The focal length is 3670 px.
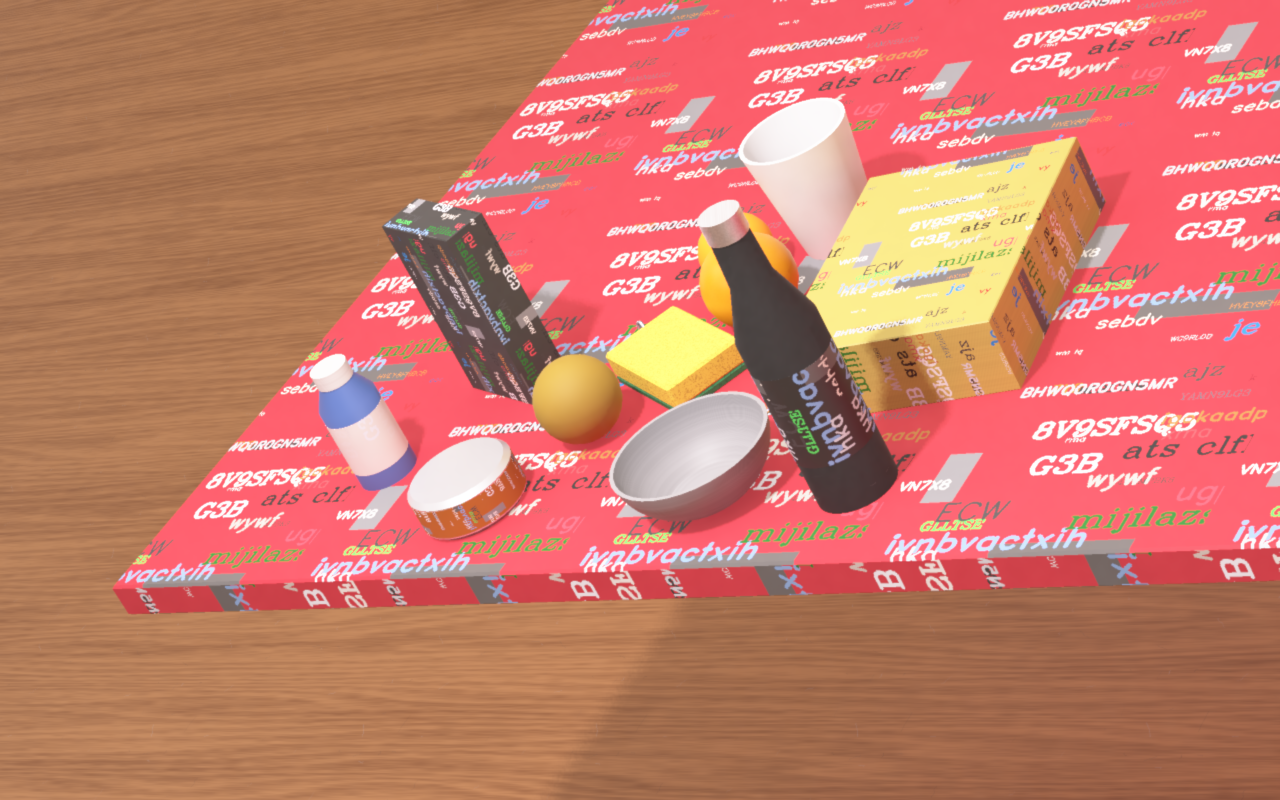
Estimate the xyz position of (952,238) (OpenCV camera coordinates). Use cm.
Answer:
(22.2, -11.5, 260.7)

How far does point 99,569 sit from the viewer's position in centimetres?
447.4

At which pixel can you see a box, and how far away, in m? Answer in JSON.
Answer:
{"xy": [473, 296], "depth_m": 2.763}

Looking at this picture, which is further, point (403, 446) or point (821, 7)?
point (821, 7)

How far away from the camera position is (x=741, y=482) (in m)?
2.527

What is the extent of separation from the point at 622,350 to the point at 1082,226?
0.365 metres

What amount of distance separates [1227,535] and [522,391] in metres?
0.713

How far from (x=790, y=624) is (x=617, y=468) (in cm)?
113.0

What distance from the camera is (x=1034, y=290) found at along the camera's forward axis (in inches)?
100.63

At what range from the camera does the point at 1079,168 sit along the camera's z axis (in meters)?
2.647

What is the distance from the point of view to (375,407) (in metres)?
2.787

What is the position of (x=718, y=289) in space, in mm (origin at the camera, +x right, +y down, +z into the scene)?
(58, -82, 2720)

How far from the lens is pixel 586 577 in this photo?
2582 mm

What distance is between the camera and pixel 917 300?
255.6cm

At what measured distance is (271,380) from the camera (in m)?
4.696

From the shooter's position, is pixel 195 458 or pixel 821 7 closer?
pixel 821 7

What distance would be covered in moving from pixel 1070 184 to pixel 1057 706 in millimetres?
872
